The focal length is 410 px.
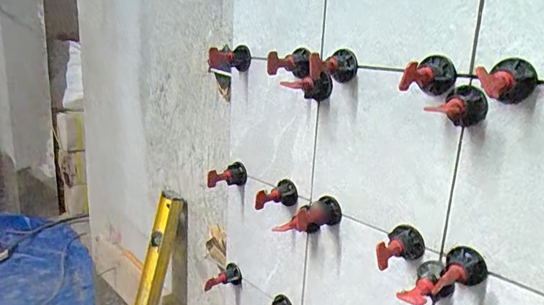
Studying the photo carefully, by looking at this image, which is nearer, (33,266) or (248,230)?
(248,230)

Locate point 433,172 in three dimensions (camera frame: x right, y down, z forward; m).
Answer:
(0.137, 0.017, 0.352)

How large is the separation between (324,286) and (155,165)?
1.443 ft

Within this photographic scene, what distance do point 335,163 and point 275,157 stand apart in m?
0.090

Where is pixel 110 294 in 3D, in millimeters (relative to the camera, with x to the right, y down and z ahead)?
(-407, 359, 1048)

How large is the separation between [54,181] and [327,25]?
1.718m

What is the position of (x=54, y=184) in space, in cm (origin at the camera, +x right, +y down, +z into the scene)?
(-94.1, 14.0, 179.5)

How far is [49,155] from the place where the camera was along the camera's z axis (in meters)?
1.772

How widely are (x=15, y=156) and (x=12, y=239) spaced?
13.80 inches

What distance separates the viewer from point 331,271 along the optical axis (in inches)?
17.69

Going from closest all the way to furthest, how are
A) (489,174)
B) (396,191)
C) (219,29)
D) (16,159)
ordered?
(489,174) < (396,191) < (219,29) < (16,159)

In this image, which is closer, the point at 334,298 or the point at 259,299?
the point at 334,298

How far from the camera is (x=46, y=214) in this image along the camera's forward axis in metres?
1.853

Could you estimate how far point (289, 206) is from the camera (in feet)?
1.597

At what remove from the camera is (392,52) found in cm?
37.0

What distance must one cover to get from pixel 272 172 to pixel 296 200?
0.047 m

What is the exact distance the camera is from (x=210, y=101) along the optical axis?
1.997 ft

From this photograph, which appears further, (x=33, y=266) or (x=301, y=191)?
(x=33, y=266)

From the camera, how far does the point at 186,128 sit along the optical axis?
0.679 meters

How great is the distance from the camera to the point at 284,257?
0.510 meters

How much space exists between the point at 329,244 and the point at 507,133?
21.2cm

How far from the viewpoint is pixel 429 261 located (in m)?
0.367

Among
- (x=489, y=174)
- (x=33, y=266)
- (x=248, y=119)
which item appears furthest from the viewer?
(x=33, y=266)
